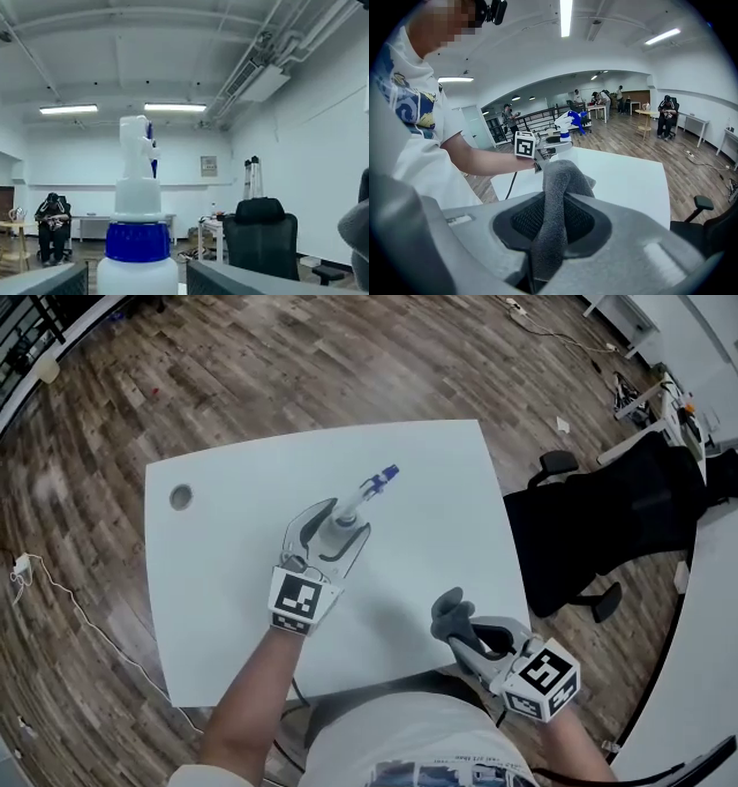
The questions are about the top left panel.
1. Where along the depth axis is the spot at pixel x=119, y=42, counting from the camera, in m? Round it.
around 2.56 metres
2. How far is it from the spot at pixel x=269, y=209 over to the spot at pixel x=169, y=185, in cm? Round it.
around 340 centimetres
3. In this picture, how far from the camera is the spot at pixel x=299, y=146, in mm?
around 2931 millimetres
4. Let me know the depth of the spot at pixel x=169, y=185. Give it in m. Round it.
around 4.42 metres
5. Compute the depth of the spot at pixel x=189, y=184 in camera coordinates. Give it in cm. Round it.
around 454 centimetres
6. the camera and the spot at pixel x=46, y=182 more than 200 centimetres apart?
yes
